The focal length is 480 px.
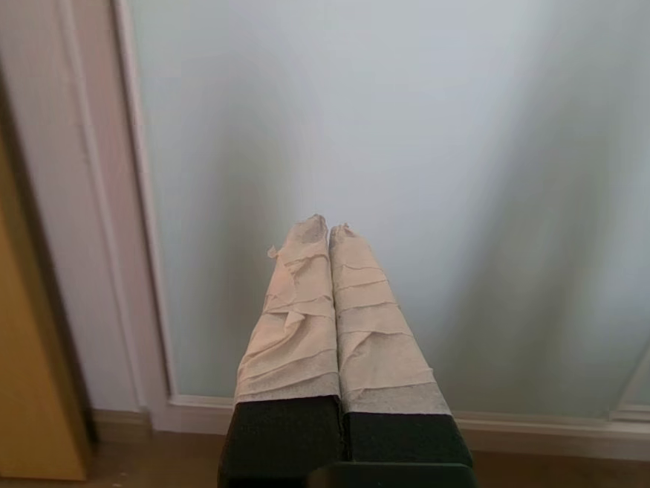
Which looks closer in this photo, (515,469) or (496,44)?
(496,44)

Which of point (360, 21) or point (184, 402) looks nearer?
point (360, 21)

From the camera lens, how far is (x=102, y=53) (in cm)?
55.5

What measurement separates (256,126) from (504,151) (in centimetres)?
30.6

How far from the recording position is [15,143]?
23.93 inches

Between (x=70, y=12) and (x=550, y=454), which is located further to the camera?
(x=550, y=454)

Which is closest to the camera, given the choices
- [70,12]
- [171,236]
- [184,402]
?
[70,12]

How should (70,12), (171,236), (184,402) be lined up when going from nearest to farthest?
(70,12) < (171,236) < (184,402)

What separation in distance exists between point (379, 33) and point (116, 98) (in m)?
0.326

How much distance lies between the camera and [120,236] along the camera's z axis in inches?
26.95

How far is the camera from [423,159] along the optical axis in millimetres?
623

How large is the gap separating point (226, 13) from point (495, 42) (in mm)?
300

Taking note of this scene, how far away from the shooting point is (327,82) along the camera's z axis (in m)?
0.572

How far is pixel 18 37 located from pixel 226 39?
0.252m

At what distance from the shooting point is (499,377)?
2.698 ft

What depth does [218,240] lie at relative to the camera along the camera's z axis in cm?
67.8

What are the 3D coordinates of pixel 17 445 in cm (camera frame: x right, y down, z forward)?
(-52.5, 34.4, 76.3)

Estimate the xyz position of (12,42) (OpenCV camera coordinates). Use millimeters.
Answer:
(-374, -242, 545)

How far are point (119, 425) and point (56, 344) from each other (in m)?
0.269

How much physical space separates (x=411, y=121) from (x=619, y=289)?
40.9 cm

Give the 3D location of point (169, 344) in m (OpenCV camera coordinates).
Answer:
(-0.267, 0.172, 0.798)

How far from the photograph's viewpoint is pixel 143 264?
70.9 cm

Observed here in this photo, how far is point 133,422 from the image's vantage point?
873 mm
